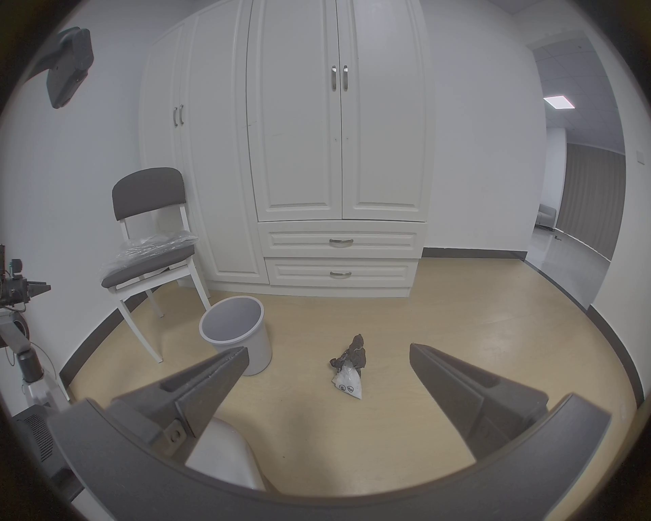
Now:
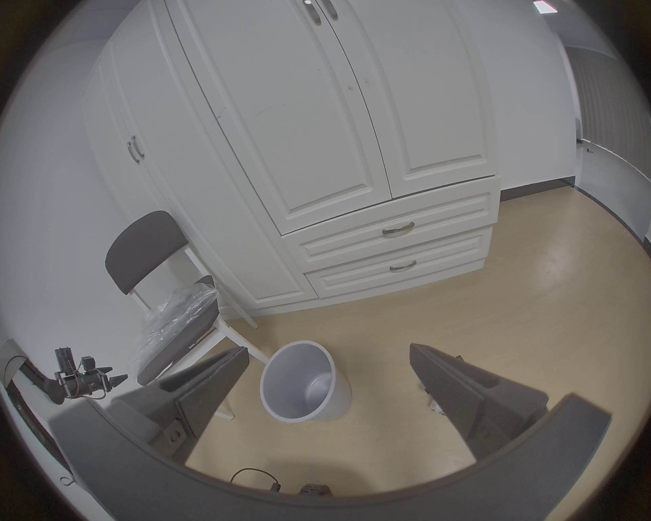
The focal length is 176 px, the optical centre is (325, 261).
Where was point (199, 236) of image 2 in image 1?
[196, 201]
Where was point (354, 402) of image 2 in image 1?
[271, 366]
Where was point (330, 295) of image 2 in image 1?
[279, 284]
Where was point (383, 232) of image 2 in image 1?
[330, 241]
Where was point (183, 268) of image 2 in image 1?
[168, 224]
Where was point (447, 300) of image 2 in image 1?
[370, 312]
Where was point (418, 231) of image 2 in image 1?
[356, 248]
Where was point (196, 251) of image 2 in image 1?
[188, 212]
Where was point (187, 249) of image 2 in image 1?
[182, 207]
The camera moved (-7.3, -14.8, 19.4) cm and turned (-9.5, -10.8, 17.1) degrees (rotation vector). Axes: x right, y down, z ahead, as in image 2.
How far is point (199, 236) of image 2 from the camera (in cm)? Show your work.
In image 1: (196, 201)
Lens distortion: too large to triangulate
Estimated depth ≈ 65.0 cm
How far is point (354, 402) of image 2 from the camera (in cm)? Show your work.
In image 1: (271, 366)
Lens distortion: too large to triangulate
Estimated depth ≈ 49.2 cm
